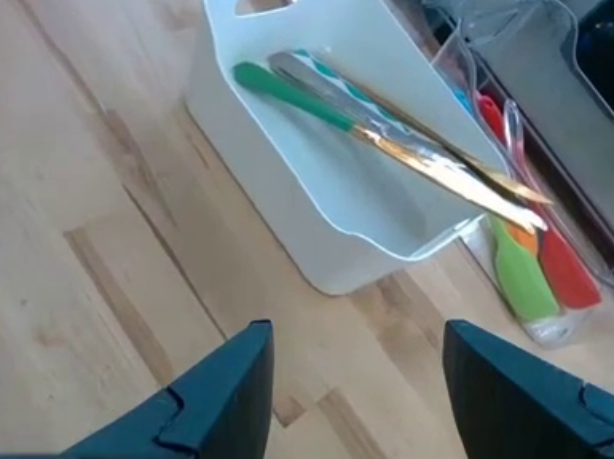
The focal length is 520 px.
- the green handle seen at (254, 78) vert. offset from the gripper axis, wrist cam: 1.8 inches up
- the green handle seen at (254, 78) lateral displacement from the jaws: 2.3 inches left
- the green-handled utensil seen at (527, 292) axial distance ahead of gripper: 11.0 inches
- L/R offset from the gripper to the green-handled utensil seen at (527, 292): 6.0 inches right
- depth reading for the green handle seen at (254, 78): 14.4 inches
